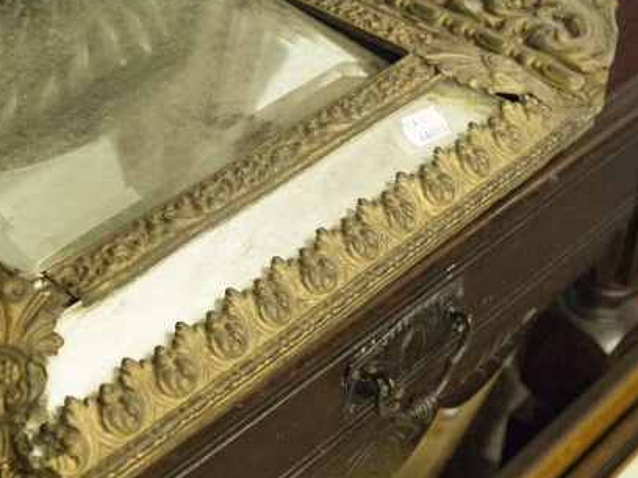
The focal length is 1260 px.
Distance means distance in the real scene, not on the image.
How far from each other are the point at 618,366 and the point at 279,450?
17.6 inches

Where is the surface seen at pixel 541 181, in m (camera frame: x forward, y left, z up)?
(0.92, -0.16, 0.04)

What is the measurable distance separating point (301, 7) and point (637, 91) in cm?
28

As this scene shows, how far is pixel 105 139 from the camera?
799 millimetres

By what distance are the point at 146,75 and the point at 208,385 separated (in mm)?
253

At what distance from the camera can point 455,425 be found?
58.0 inches

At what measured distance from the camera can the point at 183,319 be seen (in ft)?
2.33

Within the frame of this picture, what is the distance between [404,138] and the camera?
33.2 inches

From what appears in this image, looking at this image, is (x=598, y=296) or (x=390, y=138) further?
(x=598, y=296)

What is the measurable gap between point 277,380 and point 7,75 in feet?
0.93

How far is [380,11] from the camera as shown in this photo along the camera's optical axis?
951 millimetres

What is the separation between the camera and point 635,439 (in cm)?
111

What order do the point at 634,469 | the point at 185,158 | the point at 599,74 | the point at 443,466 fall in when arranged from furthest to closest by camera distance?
the point at 443,466 → the point at 634,469 → the point at 599,74 → the point at 185,158

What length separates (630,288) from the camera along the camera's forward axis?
123 cm

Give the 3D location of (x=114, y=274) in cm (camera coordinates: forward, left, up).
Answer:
(70, 11, -2)

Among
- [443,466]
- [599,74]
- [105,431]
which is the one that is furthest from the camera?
[443,466]

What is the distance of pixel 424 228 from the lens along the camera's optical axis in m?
0.82

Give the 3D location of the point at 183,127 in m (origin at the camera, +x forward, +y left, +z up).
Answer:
(0.82, 0.09, 0.07)

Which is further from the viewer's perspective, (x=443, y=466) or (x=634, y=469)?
(x=443, y=466)

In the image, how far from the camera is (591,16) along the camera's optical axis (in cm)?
99

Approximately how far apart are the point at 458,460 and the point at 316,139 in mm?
813

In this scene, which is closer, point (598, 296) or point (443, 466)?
point (598, 296)

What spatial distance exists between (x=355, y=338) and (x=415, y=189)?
10 centimetres
